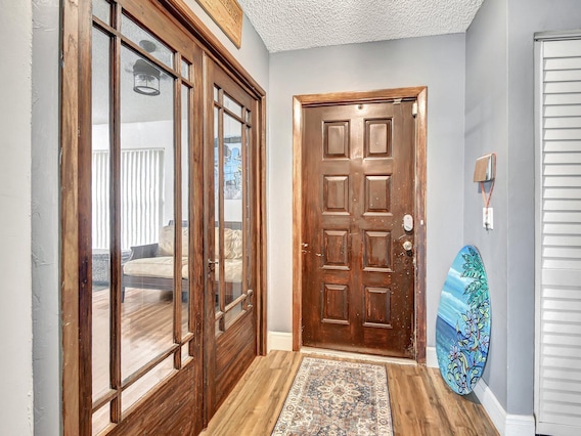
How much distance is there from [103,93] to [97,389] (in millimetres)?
1012

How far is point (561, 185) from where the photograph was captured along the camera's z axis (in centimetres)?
159

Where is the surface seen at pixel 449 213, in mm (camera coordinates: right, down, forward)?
(1220, -35, 2393)

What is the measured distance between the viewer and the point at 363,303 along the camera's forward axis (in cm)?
258

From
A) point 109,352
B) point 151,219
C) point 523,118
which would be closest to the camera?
point 109,352

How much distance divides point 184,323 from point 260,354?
1216 mm

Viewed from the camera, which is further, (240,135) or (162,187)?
(240,135)

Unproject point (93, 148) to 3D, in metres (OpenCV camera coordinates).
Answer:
(-0.64, -0.23, 1.07)

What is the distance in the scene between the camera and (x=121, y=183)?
1203 millimetres

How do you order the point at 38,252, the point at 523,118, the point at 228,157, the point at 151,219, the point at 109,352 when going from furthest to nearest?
the point at 228,157 → the point at 523,118 → the point at 151,219 → the point at 109,352 → the point at 38,252

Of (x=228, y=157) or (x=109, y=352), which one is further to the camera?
(x=228, y=157)

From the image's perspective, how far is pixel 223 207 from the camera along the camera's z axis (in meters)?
2.02

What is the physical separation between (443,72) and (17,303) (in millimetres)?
2757

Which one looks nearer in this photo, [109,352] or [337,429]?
[109,352]

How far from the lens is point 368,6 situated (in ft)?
6.75

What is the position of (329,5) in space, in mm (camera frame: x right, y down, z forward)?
(257, -1375, 2053)

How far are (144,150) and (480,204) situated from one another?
1975 millimetres

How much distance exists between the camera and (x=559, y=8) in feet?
5.16

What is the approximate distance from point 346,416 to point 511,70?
2.12m

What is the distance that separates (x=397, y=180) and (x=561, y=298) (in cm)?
127

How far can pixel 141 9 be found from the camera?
1.27m

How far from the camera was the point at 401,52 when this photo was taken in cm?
244

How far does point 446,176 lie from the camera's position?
239 cm
